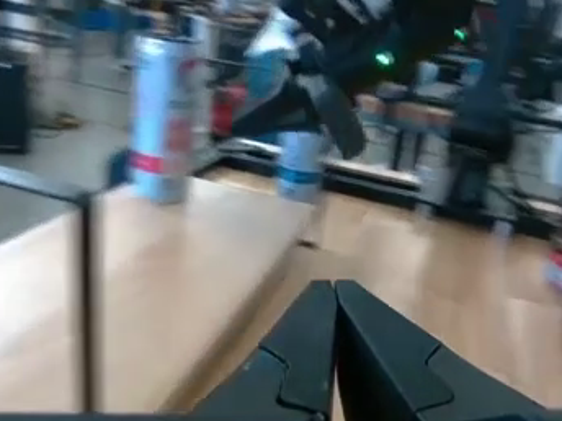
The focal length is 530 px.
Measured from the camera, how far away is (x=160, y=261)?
16.25 inches

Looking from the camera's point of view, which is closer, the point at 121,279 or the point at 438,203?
the point at 121,279

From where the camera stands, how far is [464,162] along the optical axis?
2.349ft

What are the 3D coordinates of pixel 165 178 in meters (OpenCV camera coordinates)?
(-0.112, -0.031, 0.517)

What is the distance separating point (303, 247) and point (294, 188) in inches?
5.20

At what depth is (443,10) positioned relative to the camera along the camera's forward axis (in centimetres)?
38.0

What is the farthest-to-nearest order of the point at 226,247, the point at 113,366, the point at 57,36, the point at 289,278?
the point at 57,36, the point at 289,278, the point at 226,247, the point at 113,366

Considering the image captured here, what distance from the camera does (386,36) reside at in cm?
38.9

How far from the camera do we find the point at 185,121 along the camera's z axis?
1.665 feet

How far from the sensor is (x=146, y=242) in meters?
0.442

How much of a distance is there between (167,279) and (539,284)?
408 millimetres

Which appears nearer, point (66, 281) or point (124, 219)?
point (66, 281)

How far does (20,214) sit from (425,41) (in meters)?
2.566

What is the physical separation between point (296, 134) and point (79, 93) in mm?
4383

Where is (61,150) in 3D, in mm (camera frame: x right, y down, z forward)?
(-1467, -398, 3547)

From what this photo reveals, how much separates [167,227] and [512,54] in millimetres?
461

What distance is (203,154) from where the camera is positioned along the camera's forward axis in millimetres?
809

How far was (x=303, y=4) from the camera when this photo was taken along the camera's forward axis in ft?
1.225

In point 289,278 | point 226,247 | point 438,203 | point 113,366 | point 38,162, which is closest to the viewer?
point 113,366

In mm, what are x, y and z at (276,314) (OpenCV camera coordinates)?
(-4, 88, 451)

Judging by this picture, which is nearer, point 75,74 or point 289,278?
point 289,278

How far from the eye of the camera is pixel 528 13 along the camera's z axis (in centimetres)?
61.8

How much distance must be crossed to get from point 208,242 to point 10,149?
3.438 meters
